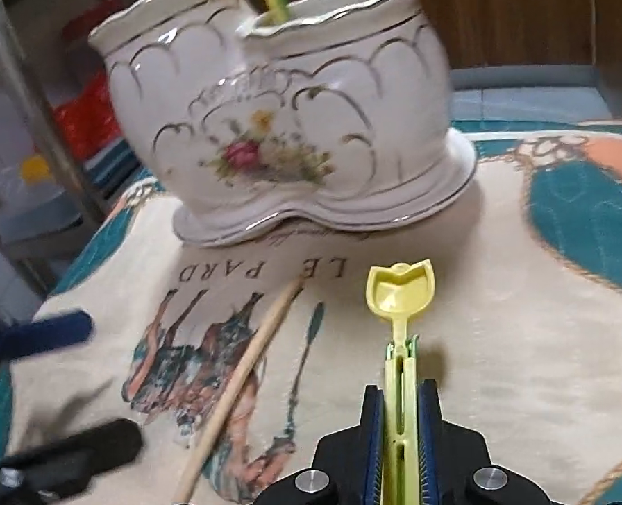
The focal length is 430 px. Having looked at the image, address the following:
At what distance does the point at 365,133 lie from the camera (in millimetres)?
168

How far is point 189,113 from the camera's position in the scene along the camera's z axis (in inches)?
7.34

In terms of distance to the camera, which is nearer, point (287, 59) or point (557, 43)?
point (287, 59)

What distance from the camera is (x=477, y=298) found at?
17.1 centimetres

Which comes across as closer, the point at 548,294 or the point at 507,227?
the point at 548,294

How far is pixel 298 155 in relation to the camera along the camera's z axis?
0.616 ft

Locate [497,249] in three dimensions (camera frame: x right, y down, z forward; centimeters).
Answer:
(8.7, -0.2, 18.7)

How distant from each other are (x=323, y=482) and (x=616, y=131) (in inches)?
11.10

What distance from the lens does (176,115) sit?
18.7 centimetres

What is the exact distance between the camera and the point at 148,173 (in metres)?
0.378

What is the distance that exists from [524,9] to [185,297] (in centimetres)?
149.0

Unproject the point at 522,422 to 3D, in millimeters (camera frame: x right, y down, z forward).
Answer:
(70, 58, 125)

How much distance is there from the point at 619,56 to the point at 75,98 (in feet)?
4.588

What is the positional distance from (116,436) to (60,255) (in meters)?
0.547

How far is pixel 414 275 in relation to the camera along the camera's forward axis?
0.496 ft

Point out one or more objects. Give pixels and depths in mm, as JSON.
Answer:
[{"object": "white ceramic utensil holder", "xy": [291, 113], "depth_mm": 172}, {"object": "little toy shovel", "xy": [400, 390], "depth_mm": 122}, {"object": "printed cloth", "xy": [576, 335], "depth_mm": 139}]

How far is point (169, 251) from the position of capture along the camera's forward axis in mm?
287
